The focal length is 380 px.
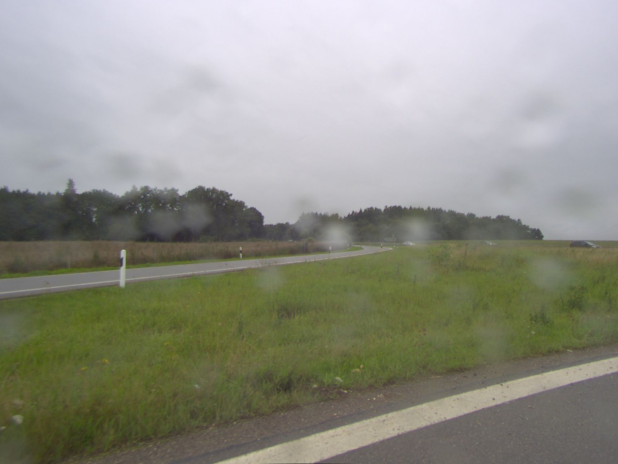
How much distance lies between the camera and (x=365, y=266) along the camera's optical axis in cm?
1379

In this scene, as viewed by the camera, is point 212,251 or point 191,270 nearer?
point 191,270

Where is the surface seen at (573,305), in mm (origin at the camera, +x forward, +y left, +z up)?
(8352, -5821, -1545)

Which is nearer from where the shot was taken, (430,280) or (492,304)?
(492,304)

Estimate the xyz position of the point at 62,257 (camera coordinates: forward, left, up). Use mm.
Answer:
(20751, 13439, -1329)

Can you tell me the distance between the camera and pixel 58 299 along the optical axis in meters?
8.23

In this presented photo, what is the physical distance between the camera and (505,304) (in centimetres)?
811

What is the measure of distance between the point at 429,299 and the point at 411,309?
37.0 inches

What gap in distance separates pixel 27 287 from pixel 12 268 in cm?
1118

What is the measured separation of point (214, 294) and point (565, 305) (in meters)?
7.93

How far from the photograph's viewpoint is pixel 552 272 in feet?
38.5

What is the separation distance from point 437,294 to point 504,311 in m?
1.71

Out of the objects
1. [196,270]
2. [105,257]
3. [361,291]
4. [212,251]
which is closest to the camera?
[361,291]

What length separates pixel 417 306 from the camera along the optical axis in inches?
317

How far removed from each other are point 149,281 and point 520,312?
9.67 metres

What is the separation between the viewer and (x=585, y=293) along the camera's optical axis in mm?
9091

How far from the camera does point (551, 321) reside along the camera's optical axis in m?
6.10

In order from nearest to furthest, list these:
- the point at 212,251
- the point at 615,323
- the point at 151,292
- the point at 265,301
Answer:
the point at 615,323 → the point at 265,301 → the point at 151,292 → the point at 212,251

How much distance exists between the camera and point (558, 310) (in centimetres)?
810

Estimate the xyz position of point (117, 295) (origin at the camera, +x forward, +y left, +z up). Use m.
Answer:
(8.77, 4.42, -1.40)

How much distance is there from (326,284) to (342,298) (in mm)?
1637

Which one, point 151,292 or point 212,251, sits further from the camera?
point 212,251

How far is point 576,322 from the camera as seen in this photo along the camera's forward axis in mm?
6201
